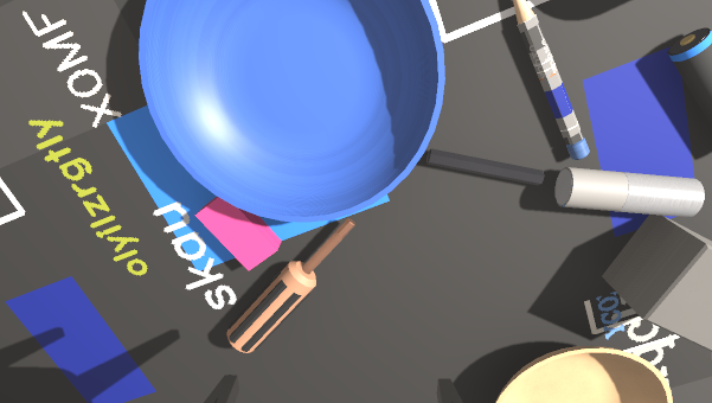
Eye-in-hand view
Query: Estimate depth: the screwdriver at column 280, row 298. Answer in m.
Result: 0.255 meters
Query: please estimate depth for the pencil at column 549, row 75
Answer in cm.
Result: 22.2 centimeters
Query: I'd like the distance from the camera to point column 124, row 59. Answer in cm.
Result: 23.5 centimeters
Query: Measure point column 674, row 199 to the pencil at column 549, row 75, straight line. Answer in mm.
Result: 92 millimeters
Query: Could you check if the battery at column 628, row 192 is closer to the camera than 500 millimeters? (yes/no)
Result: yes
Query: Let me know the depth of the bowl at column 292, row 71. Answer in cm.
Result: 23.1 centimeters
